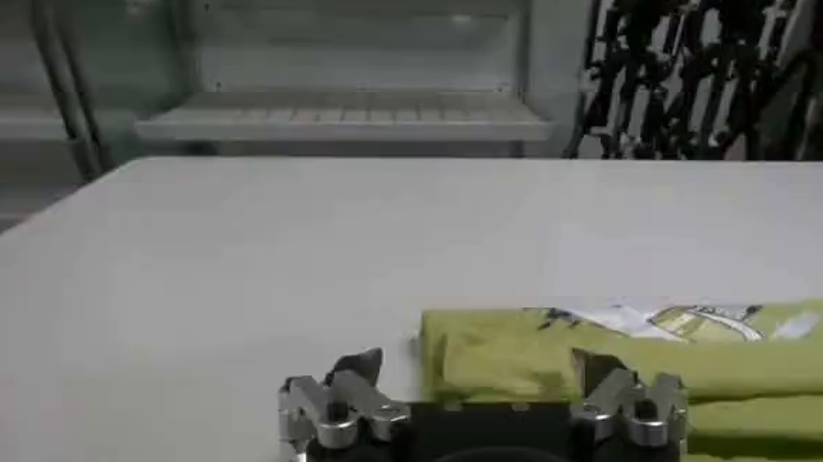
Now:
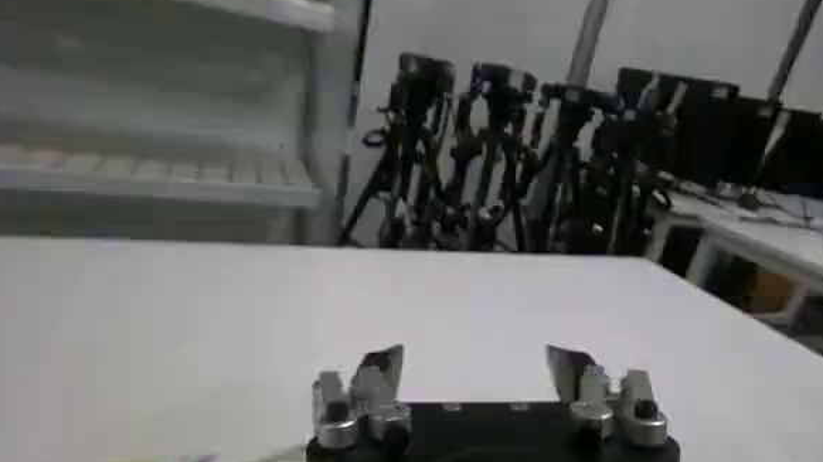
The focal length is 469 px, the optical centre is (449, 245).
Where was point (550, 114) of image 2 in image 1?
[795, 16]
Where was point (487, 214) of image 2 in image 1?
[714, 141]
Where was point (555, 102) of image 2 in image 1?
[804, 0]
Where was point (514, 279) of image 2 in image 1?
[808, 183]
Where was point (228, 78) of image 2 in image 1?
[452, 31]
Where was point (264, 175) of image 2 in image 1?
[493, 116]
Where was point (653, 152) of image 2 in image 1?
out of view
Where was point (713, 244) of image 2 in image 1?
out of view
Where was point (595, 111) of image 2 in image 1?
out of view
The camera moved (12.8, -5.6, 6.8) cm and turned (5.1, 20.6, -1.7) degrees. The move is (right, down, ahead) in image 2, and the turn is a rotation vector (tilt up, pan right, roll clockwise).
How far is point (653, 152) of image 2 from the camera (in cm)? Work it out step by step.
Same point in image 1: out of view, so can't triangulate
Depth by eye ≈ 153.7 cm
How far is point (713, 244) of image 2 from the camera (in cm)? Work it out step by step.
Same point in image 1: out of view, so can't triangulate
Depth by eye ≈ 145.5 cm
